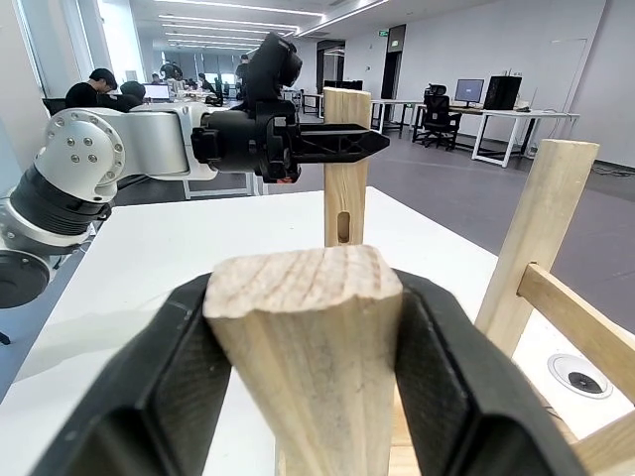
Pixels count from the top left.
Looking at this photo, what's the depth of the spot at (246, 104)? 24.8 cm or so.
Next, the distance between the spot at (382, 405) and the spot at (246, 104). 24.5 cm or so.
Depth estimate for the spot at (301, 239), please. Approximately 59.4 cm.
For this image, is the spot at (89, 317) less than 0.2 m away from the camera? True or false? false
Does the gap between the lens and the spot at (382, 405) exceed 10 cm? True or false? false
